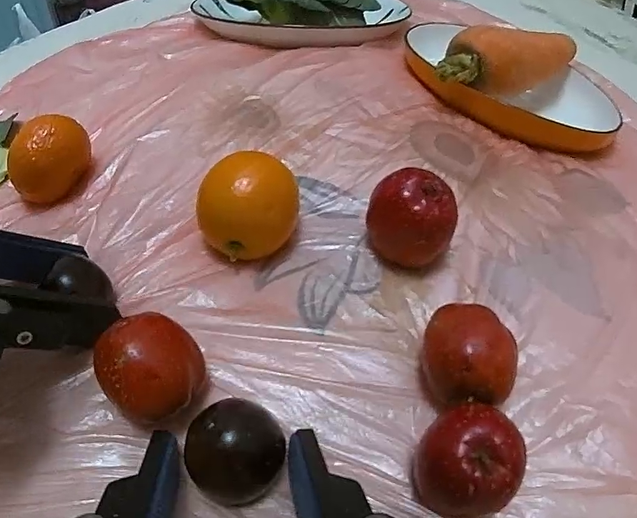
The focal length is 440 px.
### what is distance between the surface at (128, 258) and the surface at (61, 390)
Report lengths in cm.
5.9 cm

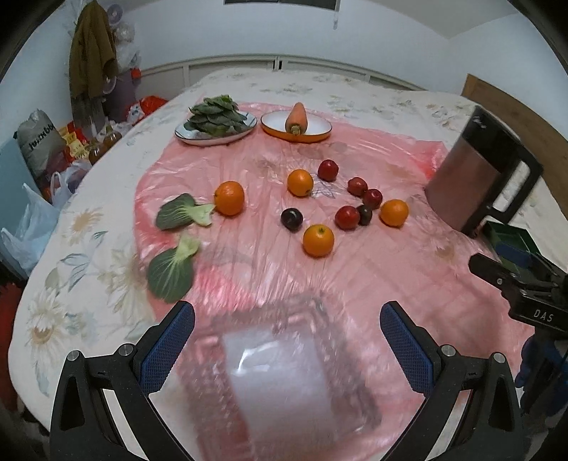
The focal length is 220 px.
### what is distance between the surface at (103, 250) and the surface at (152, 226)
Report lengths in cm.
8.5 cm

